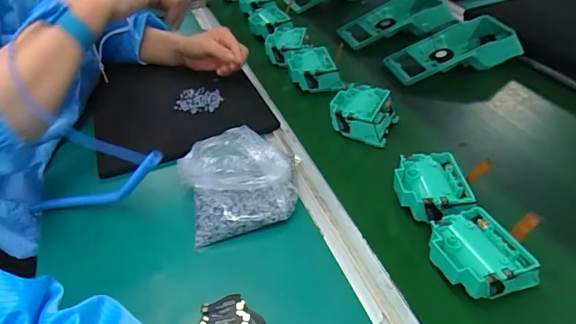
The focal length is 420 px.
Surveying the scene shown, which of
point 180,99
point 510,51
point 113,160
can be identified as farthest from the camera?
point 510,51

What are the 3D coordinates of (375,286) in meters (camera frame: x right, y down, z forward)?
(0.080, 0.117, 0.401)

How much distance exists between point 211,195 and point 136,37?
15.44 inches

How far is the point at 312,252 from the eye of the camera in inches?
17.08

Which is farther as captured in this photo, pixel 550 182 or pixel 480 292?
pixel 550 182

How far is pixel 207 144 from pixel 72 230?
0.195m

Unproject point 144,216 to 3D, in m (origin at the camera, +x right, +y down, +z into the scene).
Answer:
(-0.178, 0.068, 0.499)

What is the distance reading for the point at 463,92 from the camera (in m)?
0.700

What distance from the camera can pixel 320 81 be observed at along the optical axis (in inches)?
26.11

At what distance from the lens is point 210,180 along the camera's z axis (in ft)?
1.480

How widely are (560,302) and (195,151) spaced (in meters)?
0.395

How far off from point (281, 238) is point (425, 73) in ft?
1.290

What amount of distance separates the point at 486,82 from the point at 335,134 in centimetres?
27.5

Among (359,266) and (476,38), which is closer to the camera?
(359,266)

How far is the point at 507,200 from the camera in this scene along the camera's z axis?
0.550 meters

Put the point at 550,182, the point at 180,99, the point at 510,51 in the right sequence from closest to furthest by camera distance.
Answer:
the point at 550,182, the point at 180,99, the point at 510,51

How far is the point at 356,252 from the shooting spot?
433 mm

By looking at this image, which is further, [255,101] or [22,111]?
[255,101]

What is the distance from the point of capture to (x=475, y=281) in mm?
375

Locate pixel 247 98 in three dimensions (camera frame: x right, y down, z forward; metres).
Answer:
(-0.064, -0.094, 0.634)

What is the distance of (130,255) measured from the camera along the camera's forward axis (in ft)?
1.633

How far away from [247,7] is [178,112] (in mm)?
404

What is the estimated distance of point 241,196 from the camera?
46.3cm
